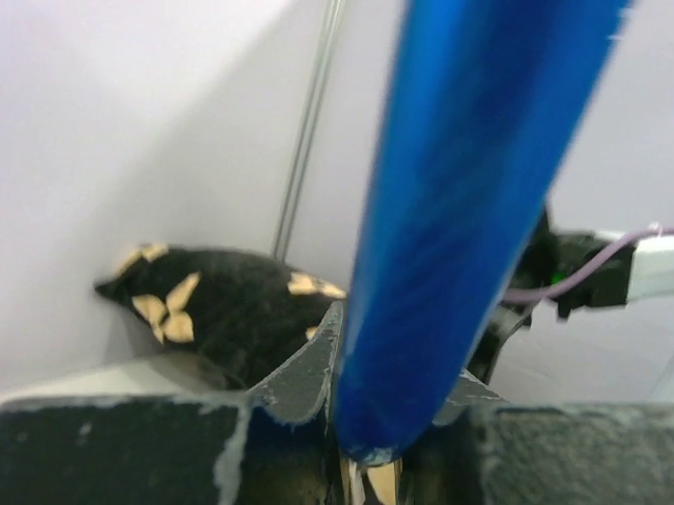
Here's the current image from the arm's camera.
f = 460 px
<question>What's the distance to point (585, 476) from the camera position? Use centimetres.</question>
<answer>3.0</answer>
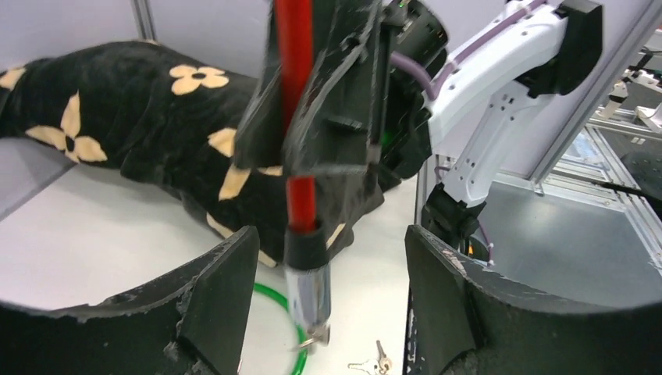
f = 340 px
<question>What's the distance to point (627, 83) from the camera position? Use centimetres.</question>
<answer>111.8</answer>
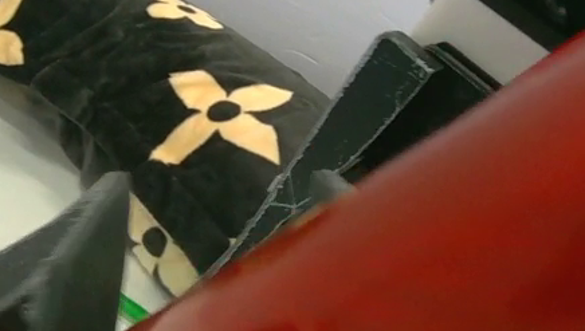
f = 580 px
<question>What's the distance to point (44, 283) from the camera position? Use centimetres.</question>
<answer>7.9</answer>
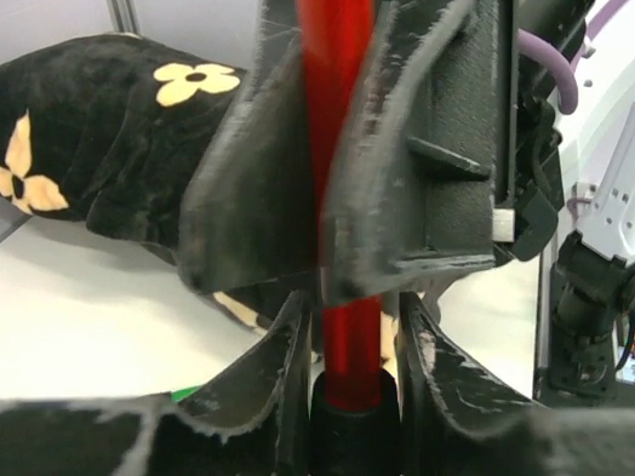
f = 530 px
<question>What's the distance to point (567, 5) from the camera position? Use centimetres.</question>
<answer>20.8</answer>
